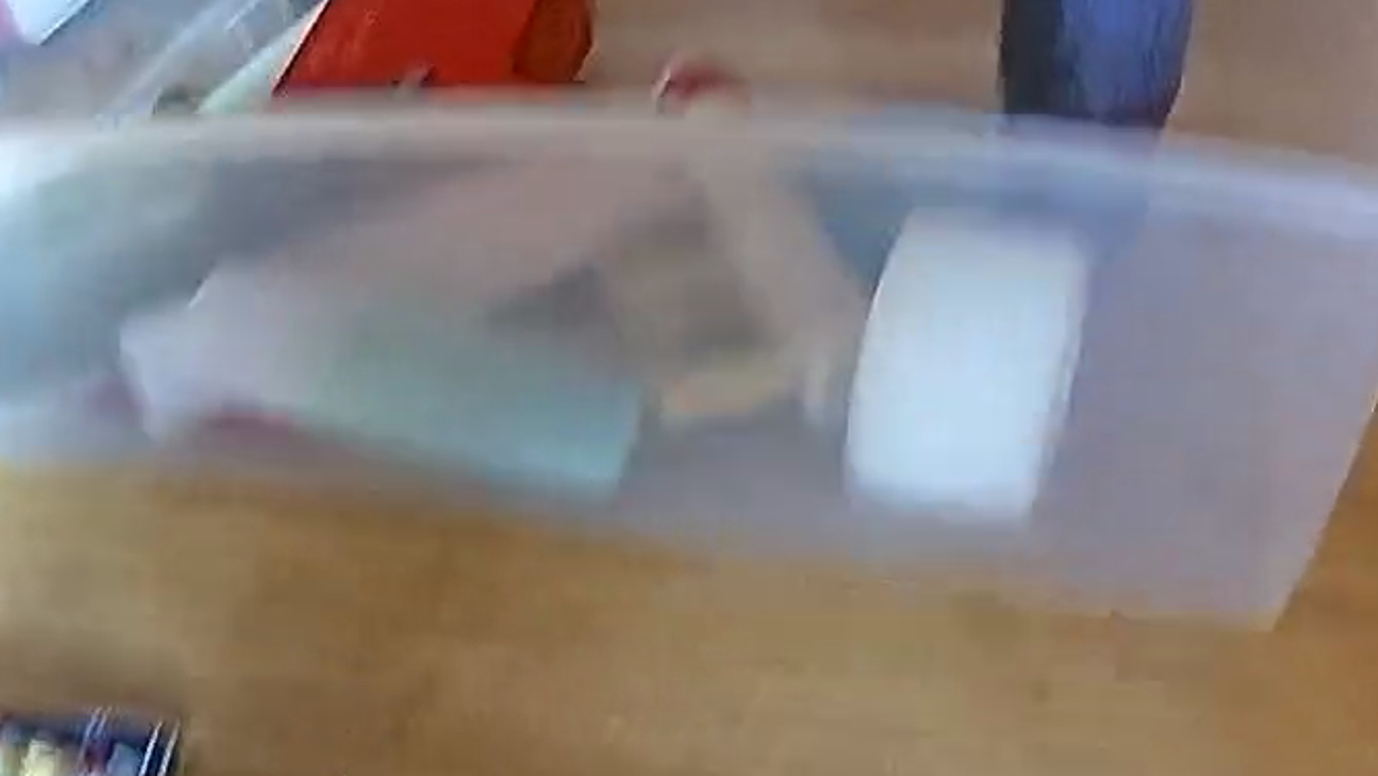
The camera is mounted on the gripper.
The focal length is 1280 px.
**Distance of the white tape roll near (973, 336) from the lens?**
Roughly 13.8 cm

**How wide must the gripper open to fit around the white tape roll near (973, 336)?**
Roughly 2.4 cm

